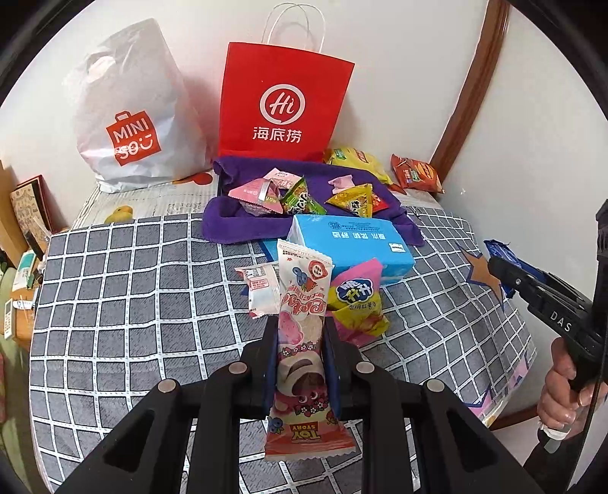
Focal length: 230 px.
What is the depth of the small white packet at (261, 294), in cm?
26.5
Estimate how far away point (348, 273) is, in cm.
24.2
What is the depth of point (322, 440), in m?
0.079
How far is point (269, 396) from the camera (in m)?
0.074
